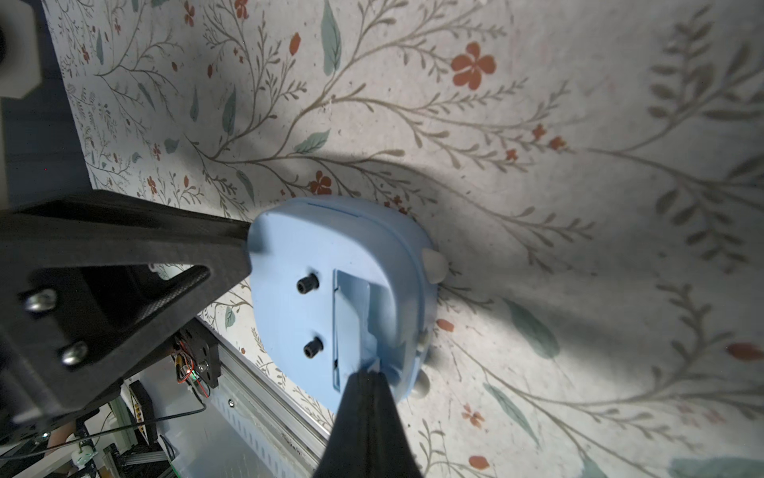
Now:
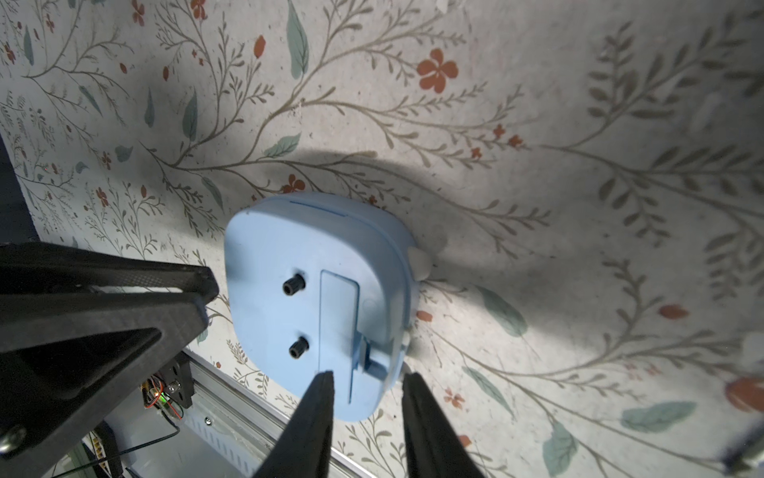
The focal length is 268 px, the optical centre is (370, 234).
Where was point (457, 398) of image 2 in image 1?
[476, 416]
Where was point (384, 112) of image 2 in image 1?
[414, 110]
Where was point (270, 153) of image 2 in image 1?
[300, 149]
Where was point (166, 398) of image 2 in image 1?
[196, 376]
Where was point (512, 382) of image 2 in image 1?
[539, 407]
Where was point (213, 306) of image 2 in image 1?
[241, 294]
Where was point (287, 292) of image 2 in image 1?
[300, 290]
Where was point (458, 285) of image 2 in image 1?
[484, 295]
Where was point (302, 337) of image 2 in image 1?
[317, 337]
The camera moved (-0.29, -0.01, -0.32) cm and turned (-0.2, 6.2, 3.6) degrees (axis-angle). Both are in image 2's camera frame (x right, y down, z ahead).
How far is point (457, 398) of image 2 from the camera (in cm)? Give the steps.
Same point in image 1: (476, 416)
Lens distortion: small, but non-square pixels can throw off triangulation
Depth by eye ~ 14.1 cm
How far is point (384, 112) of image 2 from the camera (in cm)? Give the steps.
Same point in image 1: (414, 110)
Lens distortion: small, but non-square pixels can throw off triangulation
Depth by eye ~ 11.6 cm
